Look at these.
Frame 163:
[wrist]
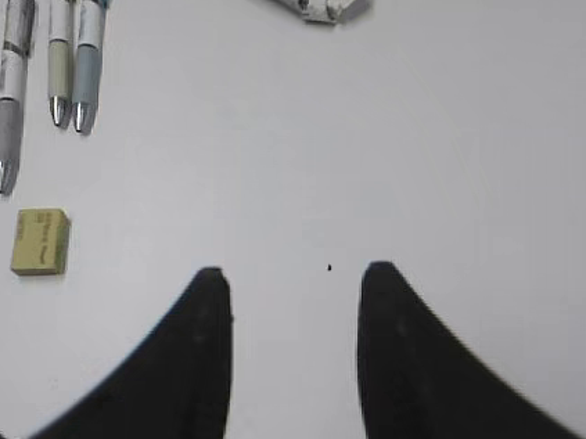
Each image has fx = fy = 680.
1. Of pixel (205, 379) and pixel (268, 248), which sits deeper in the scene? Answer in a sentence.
The more distant is pixel (268, 248).
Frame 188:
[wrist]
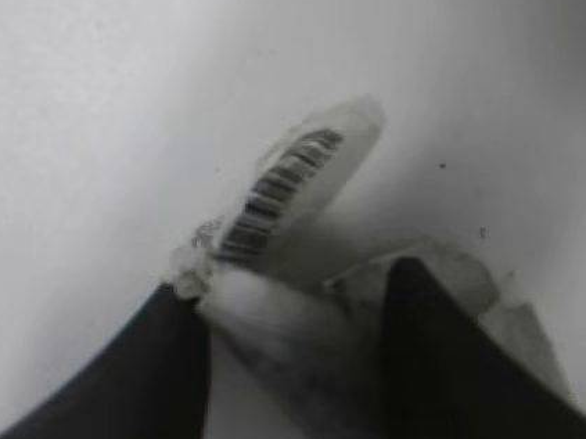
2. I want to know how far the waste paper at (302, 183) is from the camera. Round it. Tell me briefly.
0.11 metres or so.
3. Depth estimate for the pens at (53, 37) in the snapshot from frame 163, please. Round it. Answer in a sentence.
I'd estimate 0.37 metres.
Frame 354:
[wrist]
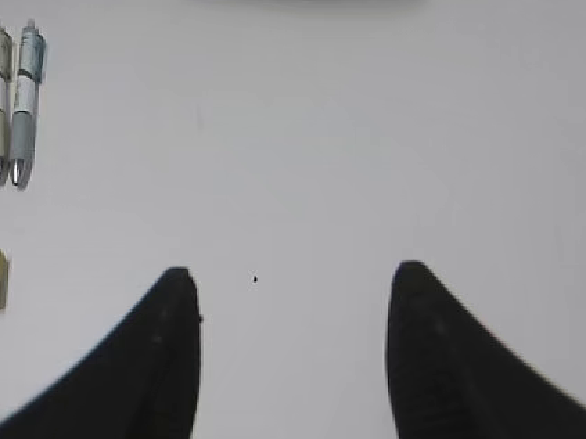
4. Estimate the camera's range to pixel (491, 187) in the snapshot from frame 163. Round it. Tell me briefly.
Looks like 0.35 metres.
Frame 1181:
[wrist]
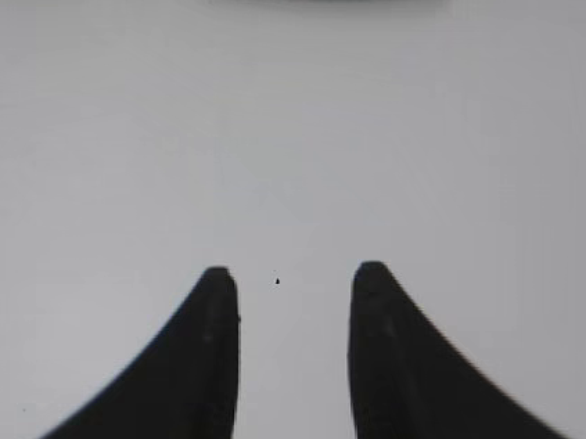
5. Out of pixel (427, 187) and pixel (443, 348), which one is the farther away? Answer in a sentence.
Pixel (427, 187) is the farther one.
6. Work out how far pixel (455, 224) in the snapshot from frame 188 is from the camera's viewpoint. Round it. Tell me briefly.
Roughly 0.11 metres.
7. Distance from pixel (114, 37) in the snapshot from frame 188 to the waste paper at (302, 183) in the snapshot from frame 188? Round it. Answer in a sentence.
My estimate is 0.04 metres.
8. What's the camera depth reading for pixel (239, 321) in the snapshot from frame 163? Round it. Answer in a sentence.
Pixel (239, 321) in the snapshot from frame 163 sits about 0.32 metres away.
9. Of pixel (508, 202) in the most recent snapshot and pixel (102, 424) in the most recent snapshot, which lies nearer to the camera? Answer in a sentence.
Pixel (102, 424) in the most recent snapshot is closer to the camera.
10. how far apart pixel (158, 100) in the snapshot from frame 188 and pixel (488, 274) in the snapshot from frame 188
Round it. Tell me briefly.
Best guess: 0.06 metres.
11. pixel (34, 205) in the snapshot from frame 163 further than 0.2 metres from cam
yep
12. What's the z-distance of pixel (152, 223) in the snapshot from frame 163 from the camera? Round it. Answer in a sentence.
It's 0.34 metres away.
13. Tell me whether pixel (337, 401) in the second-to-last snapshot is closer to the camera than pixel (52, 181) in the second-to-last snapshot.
yep
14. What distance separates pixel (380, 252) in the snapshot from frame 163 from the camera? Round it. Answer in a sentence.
That's 0.33 metres.
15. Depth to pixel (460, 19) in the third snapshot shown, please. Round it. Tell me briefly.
Maybe 0.49 metres.
